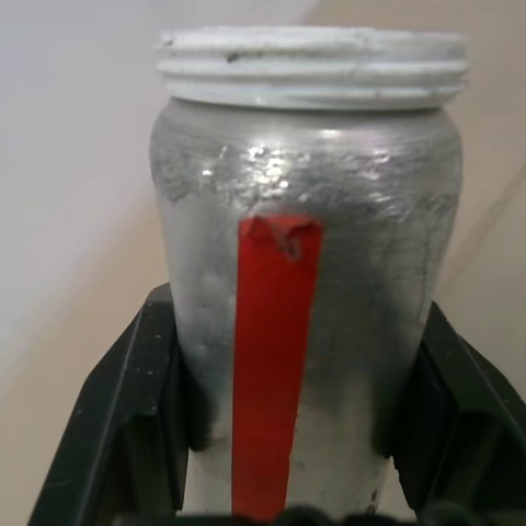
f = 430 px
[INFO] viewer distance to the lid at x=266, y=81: 5 cm
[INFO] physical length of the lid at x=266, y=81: 4 cm
